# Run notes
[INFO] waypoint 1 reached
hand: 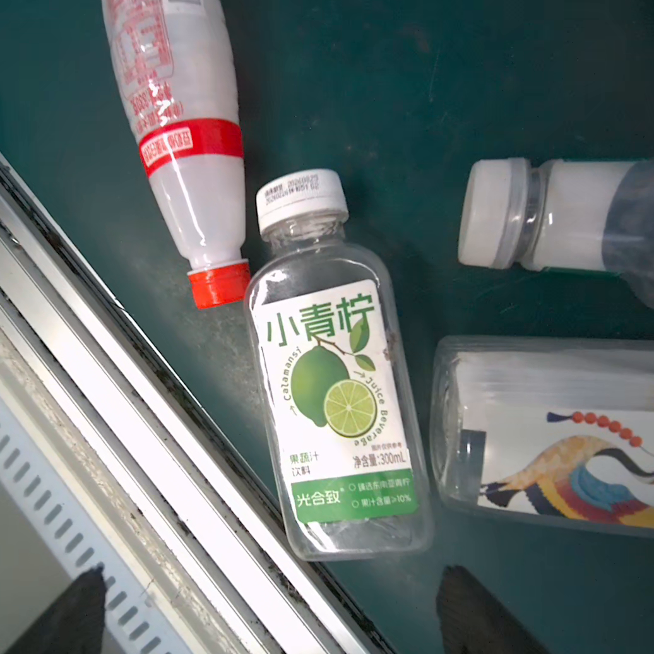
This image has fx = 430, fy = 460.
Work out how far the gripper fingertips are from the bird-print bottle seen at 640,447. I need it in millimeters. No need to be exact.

~126 mm.

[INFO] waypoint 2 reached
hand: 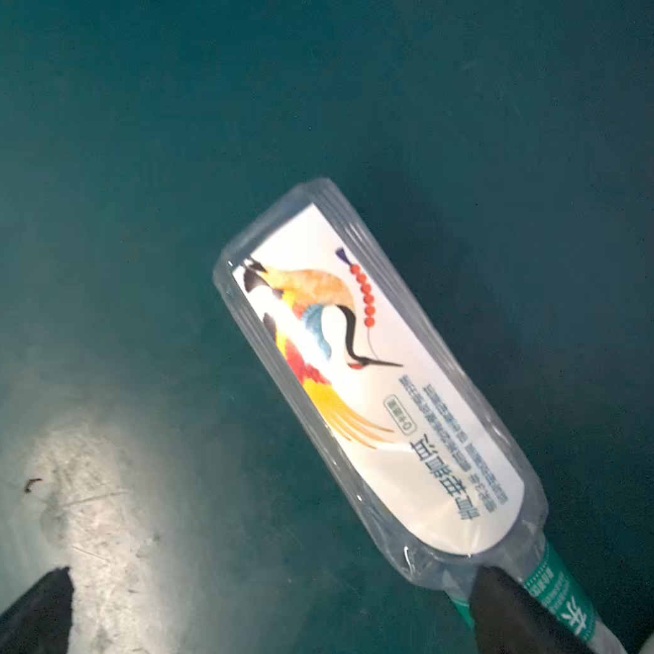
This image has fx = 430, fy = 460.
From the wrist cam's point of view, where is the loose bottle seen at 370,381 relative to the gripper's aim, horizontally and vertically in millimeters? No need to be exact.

Right 36 mm, up 18 mm.

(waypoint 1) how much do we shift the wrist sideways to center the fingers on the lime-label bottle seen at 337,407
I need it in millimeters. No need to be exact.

Right 34 mm.

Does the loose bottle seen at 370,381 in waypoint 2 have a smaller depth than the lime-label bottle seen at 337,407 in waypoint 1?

Yes.

